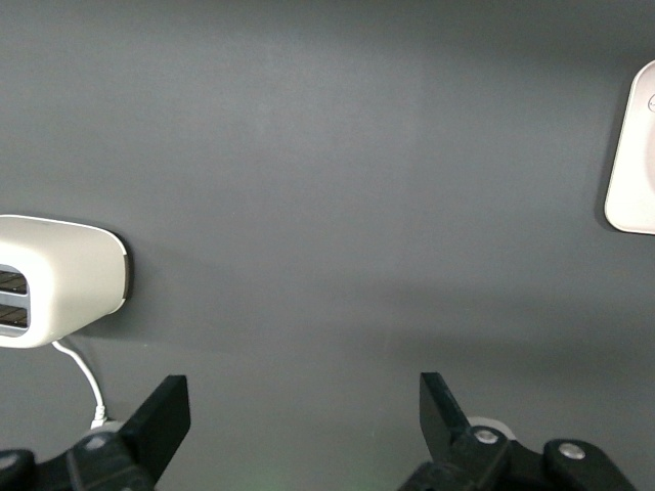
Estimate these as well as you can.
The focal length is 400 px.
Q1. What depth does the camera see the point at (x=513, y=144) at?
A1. Close to 53.6 cm.

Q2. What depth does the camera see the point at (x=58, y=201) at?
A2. Close to 60.2 cm.

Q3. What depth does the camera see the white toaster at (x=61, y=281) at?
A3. Close to 46.9 cm.

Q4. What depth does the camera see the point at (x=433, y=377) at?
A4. Close to 14.1 cm.

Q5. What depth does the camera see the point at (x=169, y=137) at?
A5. Close to 57.2 cm.

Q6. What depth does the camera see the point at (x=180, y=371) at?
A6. Close to 63.8 cm.

